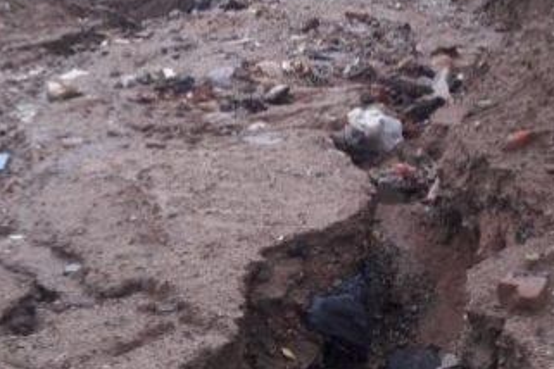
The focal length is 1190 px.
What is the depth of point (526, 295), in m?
3.963
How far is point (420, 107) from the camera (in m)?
6.566
